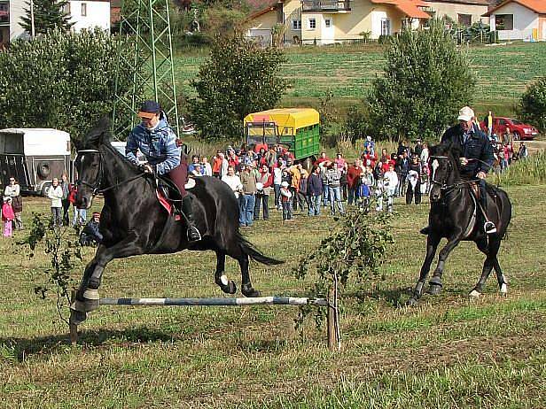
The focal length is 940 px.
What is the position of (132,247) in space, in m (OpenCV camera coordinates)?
(-1.70, 0.52, 11.38)

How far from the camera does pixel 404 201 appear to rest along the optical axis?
3688 cm

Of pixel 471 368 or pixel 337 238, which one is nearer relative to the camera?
pixel 471 368

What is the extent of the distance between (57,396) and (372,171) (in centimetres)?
2723

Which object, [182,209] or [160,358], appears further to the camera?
[182,209]

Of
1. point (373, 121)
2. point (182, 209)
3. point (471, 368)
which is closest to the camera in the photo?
point (471, 368)

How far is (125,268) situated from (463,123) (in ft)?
34.7

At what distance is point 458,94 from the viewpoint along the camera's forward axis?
61.1 meters

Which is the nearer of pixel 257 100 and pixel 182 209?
pixel 182 209

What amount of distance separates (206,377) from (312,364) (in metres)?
1.11

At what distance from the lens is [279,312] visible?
13.9 meters

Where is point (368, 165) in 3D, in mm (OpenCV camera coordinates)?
(3544, -1434, 35000)

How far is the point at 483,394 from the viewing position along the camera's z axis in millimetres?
7719

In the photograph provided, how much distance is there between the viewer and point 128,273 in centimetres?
2125

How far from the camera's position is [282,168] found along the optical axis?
33844 mm

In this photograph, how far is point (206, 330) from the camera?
12.6m

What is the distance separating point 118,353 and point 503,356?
14.5ft

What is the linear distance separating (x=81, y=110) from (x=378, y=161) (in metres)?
21.8

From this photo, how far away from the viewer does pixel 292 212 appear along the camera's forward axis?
111 feet

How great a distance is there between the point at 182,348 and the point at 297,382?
268cm

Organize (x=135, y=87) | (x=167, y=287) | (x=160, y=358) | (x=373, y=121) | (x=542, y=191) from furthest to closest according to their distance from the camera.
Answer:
(x=373, y=121)
(x=135, y=87)
(x=542, y=191)
(x=167, y=287)
(x=160, y=358)

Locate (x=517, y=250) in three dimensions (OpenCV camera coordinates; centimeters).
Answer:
(578, 110, 2227)

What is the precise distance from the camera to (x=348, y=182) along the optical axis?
33.8 m
